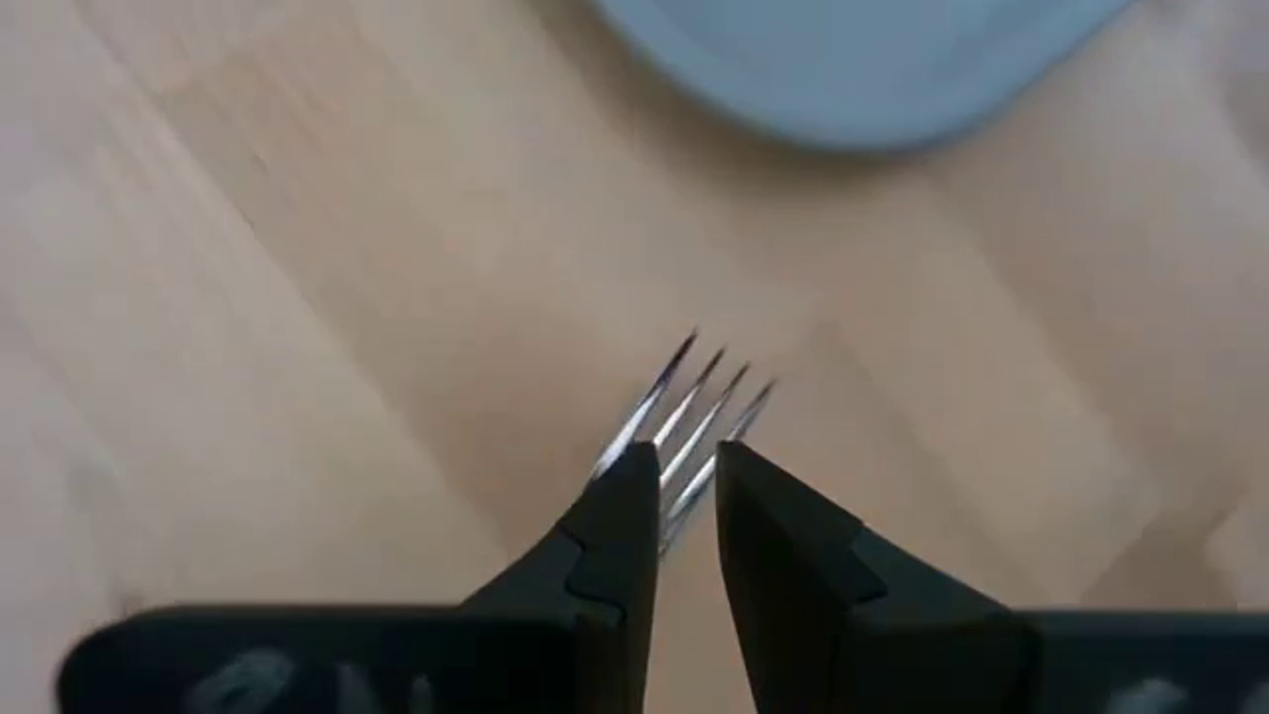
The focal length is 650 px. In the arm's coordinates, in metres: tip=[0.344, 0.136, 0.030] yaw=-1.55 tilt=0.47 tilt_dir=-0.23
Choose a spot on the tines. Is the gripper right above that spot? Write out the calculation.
Tines: pixel (692, 397)
Going straight down, the gripper lands at: (653, 449)
Gap right in the picture ≈ 0.009 m
Gap up in the picture ≈ 0.013 m
Picture right, in the arm's axes = (cos(yaw), sin(yaw)) = (cos(-1.55), sin(-1.55)) = (0.021, -1.000)
Picture up, in the arm's axes = (-sin(yaw), cos(yaw)) = (1.000, 0.021)
Move = gap right * picture right + gap up * picture up = 0.009 * (0.021, -1.000) + 0.013 * (1.000, 0.021) = (0.013, -0.009) m
Goal = tip + move = (0.344, 0.136) + (0.013, -0.009) = (0.357, 0.127) m
Length of the move = sqrt(0.013^2 + (-0.009)^2) = 0.016 m
Lined up (within 0.02 m)? 0.016 < 0.02, so yes
